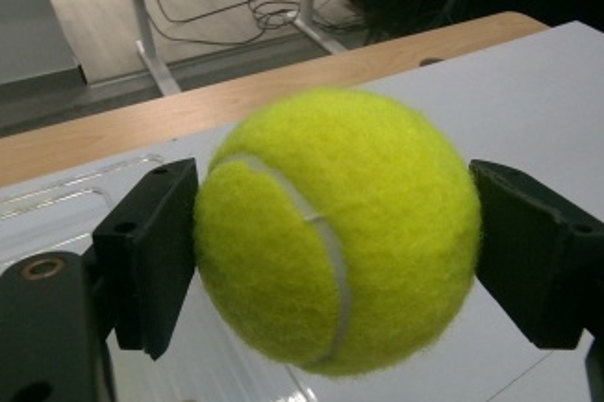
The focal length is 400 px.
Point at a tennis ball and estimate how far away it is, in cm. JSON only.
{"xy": [336, 210], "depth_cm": 7.9}
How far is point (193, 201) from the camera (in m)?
0.104
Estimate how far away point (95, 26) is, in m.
1.956
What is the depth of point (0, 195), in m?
0.303
